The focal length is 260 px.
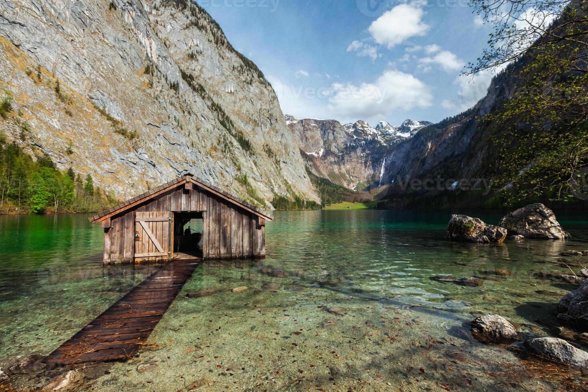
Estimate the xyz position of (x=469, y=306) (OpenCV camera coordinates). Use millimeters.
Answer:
(7018, 4425, 10273)

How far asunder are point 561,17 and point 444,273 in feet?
42.7

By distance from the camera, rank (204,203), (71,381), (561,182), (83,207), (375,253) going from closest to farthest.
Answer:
(71,381)
(561,182)
(204,203)
(375,253)
(83,207)

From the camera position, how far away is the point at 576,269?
16.3 m

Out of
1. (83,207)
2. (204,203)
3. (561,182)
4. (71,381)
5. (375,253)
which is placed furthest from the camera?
(83,207)

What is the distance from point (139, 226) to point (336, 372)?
1596 cm

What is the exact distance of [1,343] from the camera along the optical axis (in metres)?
7.29

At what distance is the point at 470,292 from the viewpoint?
12.1 metres

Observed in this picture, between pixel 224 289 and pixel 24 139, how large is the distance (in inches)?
3878

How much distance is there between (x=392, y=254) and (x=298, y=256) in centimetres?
833

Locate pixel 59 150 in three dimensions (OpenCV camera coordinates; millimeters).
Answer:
(-72987, -14225, 79750)

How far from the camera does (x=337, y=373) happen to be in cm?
595

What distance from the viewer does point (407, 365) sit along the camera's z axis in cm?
624

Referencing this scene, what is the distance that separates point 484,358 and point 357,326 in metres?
3.38

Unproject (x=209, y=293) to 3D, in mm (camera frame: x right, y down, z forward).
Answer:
(-3907, 4519, 11914)

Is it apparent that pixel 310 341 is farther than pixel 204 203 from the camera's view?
No

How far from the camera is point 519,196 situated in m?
10.5

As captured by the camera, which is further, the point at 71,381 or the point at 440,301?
the point at 440,301

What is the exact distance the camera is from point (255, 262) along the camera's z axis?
18500 millimetres

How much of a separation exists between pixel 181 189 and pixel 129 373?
1360cm

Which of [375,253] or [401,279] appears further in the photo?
[375,253]

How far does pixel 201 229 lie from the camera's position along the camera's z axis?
4531 centimetres

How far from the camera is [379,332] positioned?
8047 mm
